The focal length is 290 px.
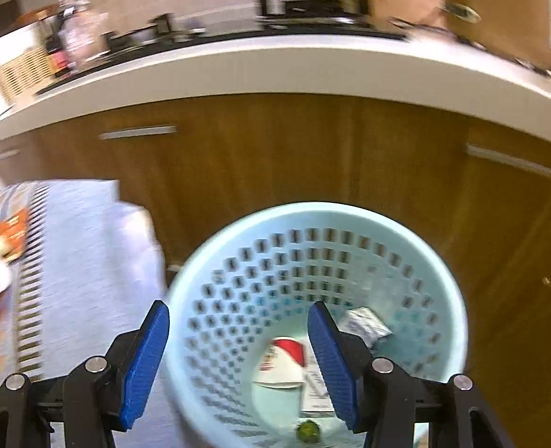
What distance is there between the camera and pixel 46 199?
28.8 centimetres

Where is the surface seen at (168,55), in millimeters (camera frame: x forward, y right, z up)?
(309, -128, 217)

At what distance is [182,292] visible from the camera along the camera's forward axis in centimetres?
26.1

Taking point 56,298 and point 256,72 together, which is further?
point 256,72

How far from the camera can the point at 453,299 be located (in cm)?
22.4

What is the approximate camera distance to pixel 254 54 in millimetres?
259

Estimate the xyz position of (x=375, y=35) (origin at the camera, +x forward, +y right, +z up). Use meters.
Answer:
(0.280, 0.126, 0.224)

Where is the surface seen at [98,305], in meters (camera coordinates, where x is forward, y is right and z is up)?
(0.193, -0.138, -0.064)

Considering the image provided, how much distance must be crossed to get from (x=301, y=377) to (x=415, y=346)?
199mm

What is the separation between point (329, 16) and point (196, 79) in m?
0.298

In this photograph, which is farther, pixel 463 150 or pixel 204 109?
pixel 204 109

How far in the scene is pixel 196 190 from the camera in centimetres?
44.3

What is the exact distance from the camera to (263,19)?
0.457 m

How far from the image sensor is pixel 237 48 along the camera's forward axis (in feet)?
0.869

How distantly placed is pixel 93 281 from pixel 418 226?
0.392m

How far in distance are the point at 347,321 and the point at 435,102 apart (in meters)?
0.275

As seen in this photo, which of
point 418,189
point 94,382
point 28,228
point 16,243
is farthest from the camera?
point 418,189

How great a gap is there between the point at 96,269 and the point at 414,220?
38.0cm

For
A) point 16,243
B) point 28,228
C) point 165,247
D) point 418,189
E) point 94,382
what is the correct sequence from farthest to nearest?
point 165,247
point 418,189
point 28,228
point 16,243
point 94,382

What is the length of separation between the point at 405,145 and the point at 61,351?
1.270 feet

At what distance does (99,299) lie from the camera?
196 mm

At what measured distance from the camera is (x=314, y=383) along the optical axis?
392mm

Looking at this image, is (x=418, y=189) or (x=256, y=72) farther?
(x=418, y=189)
